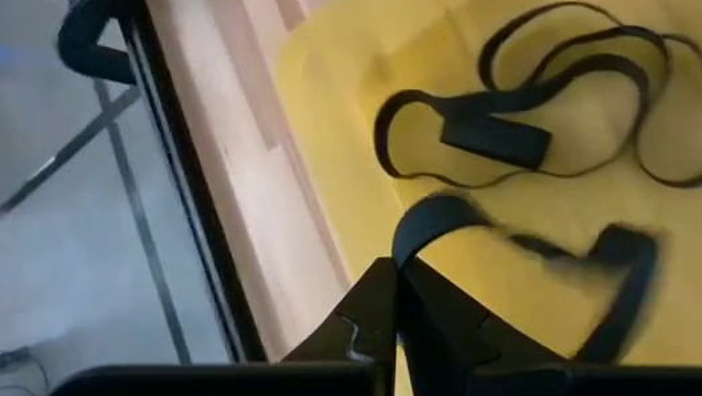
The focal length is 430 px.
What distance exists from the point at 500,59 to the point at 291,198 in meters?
0.162

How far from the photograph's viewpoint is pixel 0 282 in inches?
99.60

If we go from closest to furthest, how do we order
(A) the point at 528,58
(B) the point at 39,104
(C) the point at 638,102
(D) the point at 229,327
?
1. (C) the point at 638,102
2. (A) the point at 528,58
3. (D) the point at 229,327
4. (B) the point at 39,104

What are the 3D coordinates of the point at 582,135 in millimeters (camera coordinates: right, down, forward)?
(113, -30, 206)

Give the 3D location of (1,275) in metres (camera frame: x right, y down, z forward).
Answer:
(-1.999, 0.445, 2.515)

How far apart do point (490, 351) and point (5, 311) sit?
10.549 ft

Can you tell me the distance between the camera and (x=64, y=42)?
1.226 ft

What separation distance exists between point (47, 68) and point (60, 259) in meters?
0.939

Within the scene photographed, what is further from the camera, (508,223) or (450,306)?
(508,223)

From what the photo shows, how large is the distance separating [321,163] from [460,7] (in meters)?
0.126

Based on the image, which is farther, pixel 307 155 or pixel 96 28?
pixel 96 28

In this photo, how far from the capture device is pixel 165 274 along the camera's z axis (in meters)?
1.767

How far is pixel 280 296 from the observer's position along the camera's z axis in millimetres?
313

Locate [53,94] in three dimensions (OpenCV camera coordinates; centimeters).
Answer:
(-144.4, -50.4, 214.3)

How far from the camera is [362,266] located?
275 mm

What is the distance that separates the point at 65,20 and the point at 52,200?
7.324 feet

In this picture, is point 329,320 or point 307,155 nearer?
point 329,320

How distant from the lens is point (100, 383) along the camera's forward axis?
0.035m

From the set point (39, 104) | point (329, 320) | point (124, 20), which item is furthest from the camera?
point (39, 104)

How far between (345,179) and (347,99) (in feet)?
0.167

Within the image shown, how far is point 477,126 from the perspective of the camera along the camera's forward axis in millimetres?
223

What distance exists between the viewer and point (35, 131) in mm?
2248

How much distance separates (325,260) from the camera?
290mm
